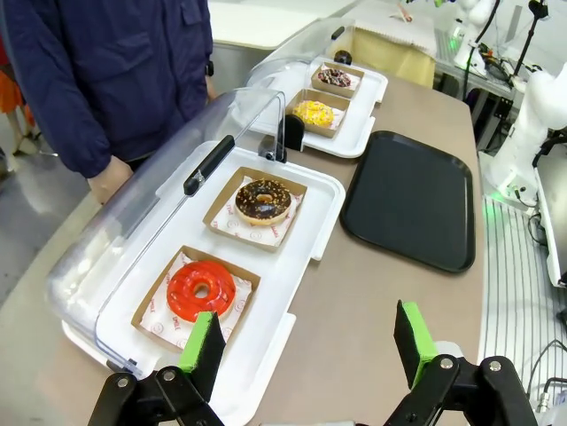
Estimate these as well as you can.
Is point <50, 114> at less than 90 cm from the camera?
yes
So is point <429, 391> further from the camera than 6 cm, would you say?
yes
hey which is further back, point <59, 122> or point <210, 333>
point <59, 122>
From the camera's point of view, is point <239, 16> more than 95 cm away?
yes
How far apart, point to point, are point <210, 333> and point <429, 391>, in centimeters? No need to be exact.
9
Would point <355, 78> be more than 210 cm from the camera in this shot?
no
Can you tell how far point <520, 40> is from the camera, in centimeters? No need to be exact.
147
